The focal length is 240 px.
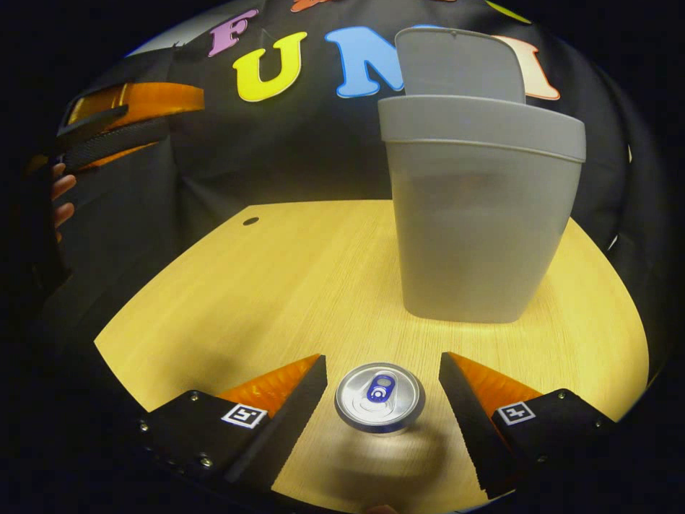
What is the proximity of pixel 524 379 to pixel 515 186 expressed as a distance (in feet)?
0.764

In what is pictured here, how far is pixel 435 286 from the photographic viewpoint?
23.5cm

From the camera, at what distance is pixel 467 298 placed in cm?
22.7

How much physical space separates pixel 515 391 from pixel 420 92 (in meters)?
0.390

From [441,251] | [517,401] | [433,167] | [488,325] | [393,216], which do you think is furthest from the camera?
[393,216]

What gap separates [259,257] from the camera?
1.595 feet

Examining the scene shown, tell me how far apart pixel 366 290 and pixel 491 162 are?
0.863 feet

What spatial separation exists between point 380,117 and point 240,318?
366 mm

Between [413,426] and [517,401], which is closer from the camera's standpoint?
[517,401]

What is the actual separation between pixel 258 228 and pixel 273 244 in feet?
0.470

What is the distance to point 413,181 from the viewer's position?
0.172 meters

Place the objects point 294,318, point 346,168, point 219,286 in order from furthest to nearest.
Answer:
point 346,168 → point 219,286 → point 294,318

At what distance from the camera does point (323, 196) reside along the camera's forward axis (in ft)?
2.253

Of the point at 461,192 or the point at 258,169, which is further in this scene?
the point at 258,169

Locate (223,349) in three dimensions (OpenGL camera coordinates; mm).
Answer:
(-191, -155, -290)

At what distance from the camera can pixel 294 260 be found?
447 mm

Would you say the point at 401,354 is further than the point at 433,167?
Yes

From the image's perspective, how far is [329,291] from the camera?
35.5 centimetres

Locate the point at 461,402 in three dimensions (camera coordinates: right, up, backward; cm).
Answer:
(5.7, -8.6, -8.3)

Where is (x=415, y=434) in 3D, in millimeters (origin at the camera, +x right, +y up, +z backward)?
(60, -199, -152)

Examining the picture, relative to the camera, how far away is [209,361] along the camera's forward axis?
27.4cm

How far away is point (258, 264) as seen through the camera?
46.3 centimetres

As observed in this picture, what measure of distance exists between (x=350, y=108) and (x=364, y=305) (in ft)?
1.780
